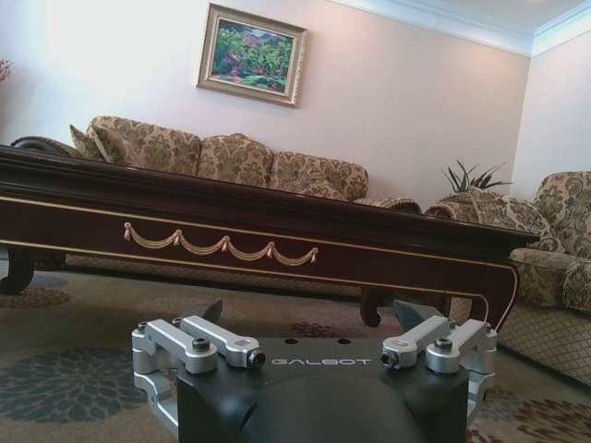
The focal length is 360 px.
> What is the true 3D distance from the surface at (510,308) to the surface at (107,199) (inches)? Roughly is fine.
44 inches
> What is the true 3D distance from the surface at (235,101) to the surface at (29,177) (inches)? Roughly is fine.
92 inches
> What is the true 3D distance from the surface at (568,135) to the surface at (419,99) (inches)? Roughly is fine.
48 inches
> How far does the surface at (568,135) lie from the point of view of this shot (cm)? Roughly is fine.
295 centimetres
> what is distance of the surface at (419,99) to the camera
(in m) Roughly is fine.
3.23 metres
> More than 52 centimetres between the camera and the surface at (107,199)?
yep
